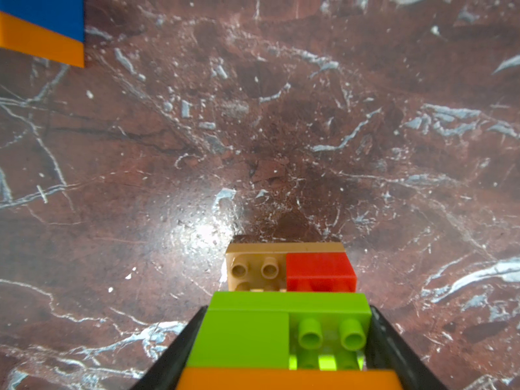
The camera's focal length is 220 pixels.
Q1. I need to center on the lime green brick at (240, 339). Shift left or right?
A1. left

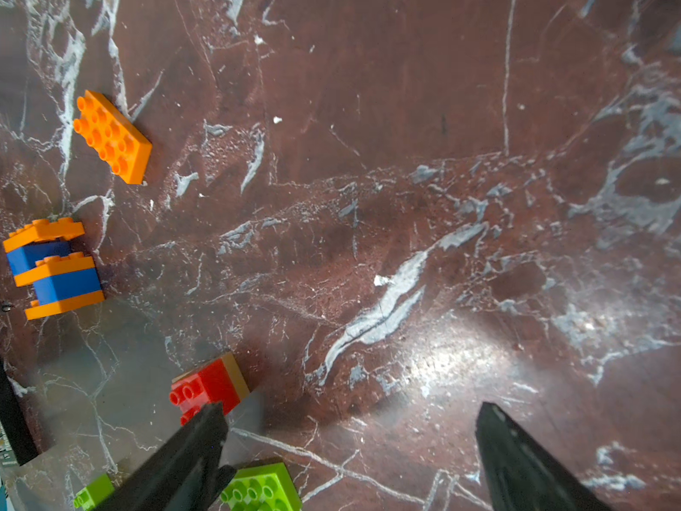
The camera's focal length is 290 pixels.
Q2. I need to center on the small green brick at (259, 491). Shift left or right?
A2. left

